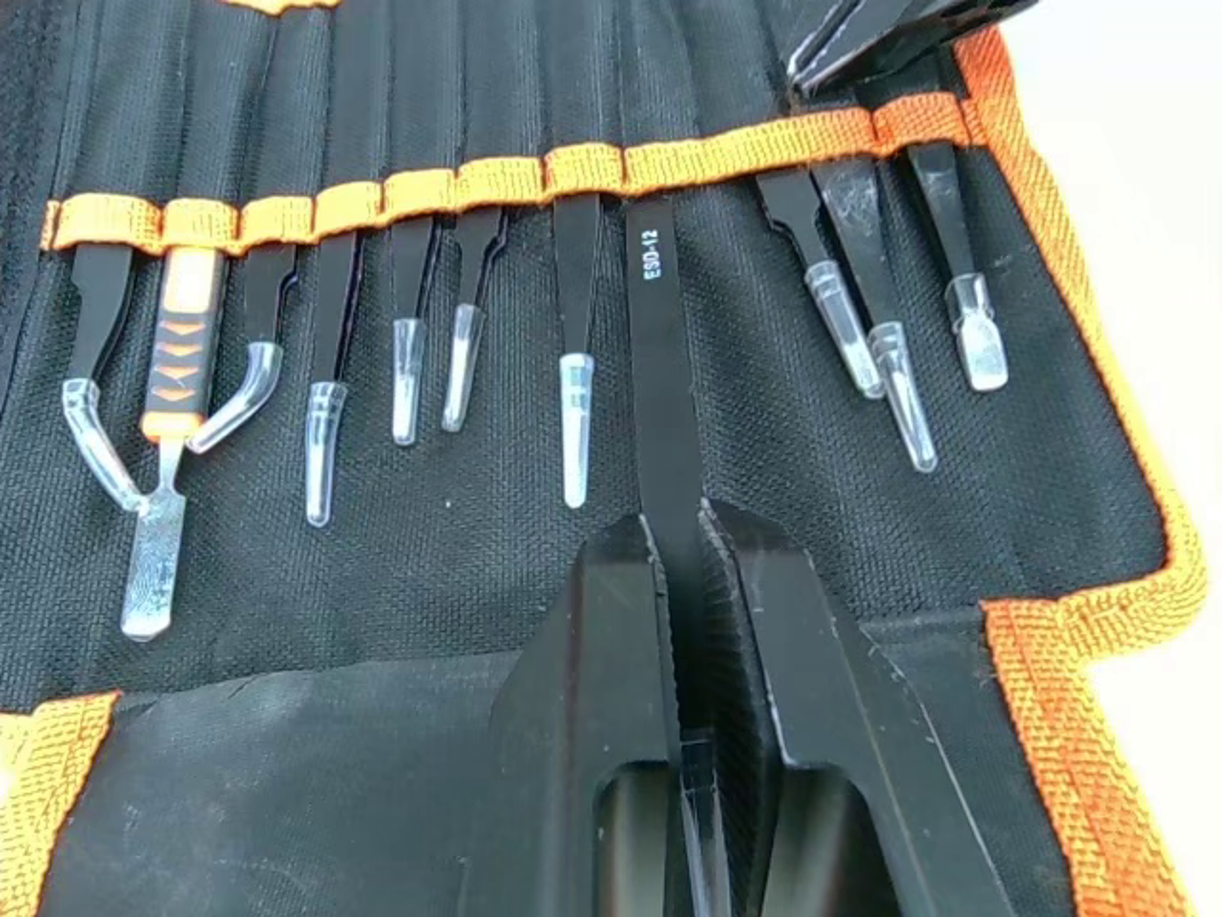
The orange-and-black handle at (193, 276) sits 14 centimetres from the camera.
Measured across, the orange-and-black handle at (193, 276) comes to 1 centimetre.
